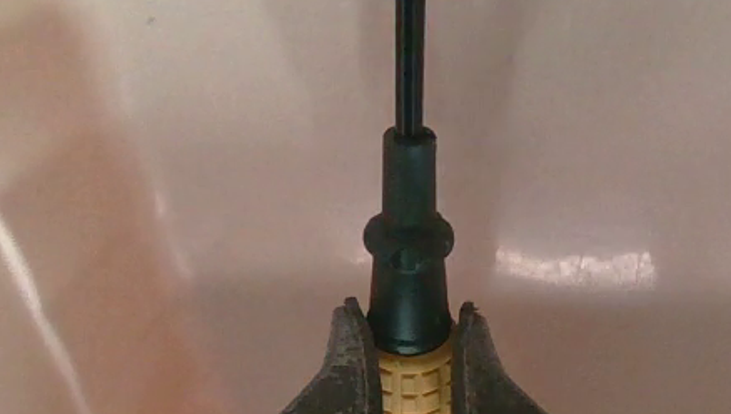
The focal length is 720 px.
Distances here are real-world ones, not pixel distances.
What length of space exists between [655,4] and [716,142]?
0.112 feet

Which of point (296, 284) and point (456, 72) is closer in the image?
point (456, 72)

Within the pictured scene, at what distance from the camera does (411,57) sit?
0.115 m

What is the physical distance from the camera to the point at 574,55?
0.149 meters

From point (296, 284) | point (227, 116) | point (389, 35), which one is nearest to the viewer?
point (389, 35)

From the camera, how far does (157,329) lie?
20.5 centimetres

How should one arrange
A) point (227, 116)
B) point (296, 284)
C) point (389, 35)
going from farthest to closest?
1. point (296, 284)
2. point (227, 116)
3. point (389, 35)

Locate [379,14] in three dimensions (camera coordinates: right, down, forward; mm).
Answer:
(3, -41, 156)

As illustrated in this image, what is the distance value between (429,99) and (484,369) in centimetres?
7.6

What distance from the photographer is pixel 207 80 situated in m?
0.174

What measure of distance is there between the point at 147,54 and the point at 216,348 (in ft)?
0.295

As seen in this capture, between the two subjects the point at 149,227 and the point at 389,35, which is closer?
the point at 389,35

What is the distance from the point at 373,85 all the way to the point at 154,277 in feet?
0.273

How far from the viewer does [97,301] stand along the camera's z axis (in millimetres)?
186

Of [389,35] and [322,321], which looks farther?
[322,321]

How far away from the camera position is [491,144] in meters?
0.165

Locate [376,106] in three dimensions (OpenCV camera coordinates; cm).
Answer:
(0.3, -2.3, 16.7)

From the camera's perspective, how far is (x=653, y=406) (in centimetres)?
19.4

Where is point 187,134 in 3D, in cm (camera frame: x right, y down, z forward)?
(-4.3, -1.8, 18.3)

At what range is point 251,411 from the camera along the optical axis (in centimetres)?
23.1

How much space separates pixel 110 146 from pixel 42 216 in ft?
0.079

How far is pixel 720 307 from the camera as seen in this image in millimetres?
172

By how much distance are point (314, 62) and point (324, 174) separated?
0.029 metres
